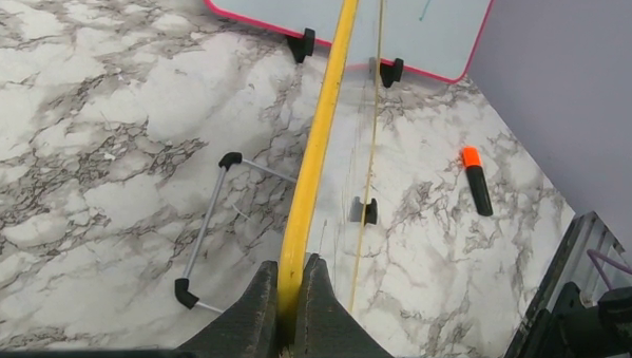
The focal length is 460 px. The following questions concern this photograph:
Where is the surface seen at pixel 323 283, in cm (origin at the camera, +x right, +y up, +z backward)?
(0.2, -2.7, -11.8)

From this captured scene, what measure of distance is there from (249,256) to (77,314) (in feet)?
0.47

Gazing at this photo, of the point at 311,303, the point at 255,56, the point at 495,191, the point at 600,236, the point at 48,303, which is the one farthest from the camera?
the point at 600,236

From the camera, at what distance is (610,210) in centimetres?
79.3

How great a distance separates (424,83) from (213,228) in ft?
1.49

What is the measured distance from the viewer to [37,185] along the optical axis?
0.33 metres

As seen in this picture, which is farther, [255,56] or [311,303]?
[255,56]

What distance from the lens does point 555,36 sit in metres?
0.75

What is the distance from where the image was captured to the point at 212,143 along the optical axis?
17.27 inches

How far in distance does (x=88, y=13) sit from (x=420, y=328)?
44.8 cm

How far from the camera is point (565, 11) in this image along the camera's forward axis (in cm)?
72.7

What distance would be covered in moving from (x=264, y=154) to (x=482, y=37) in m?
0.54

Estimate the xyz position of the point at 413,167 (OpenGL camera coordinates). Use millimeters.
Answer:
(126, 14, -596)

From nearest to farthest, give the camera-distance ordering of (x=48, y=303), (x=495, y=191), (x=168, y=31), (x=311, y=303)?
(x=311, y=303)
(x=48, y=303)
(x=168, y=31)
(x=495, y=191)

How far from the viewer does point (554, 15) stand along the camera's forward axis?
737 mm

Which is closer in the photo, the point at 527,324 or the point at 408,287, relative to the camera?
the point at 408,287

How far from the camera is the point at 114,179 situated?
36.6 cm

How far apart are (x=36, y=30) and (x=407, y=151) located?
0.43m

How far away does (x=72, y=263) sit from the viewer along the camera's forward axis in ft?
1.04

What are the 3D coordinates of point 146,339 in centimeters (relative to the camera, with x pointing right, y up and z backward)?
(-12.2, -11.5, -31.8)

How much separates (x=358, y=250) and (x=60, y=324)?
0.28 metres

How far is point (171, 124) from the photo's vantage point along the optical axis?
42.4 centimetres
